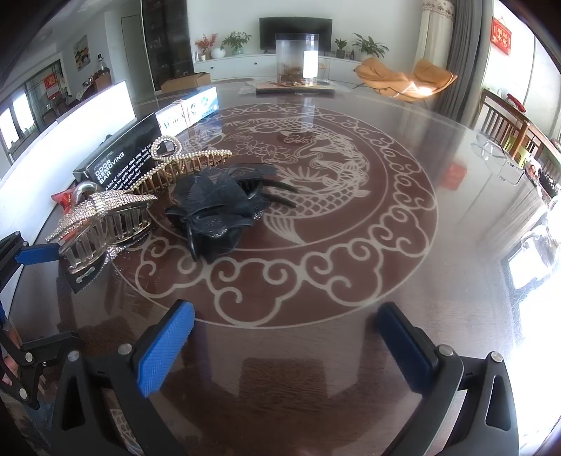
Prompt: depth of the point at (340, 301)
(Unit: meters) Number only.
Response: 0.118

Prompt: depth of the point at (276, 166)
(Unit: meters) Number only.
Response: 0.192

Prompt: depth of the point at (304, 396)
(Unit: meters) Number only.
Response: 0.087

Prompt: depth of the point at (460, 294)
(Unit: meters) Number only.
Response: 0.115

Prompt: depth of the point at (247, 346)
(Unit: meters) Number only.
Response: 0.103

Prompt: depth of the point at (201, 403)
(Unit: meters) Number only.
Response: 0.082

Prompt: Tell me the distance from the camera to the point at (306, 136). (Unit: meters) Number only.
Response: 0.230

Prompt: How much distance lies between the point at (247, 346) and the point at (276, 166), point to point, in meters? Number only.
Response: 0.154

